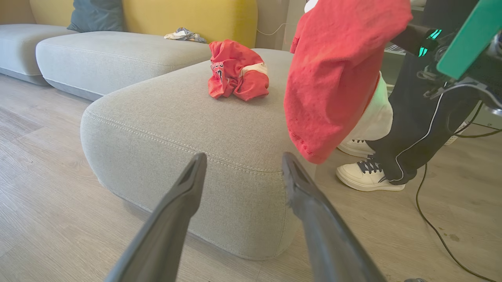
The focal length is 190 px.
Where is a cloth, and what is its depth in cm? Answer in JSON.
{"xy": [239, 77], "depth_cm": 46.2}
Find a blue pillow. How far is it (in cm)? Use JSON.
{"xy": [98, 14], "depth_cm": 131.0}
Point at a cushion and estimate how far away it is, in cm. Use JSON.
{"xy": [96, 62], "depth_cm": 93.5}
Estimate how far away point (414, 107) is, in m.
0.566
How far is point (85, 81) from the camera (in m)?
1.035
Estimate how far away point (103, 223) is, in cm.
56.0
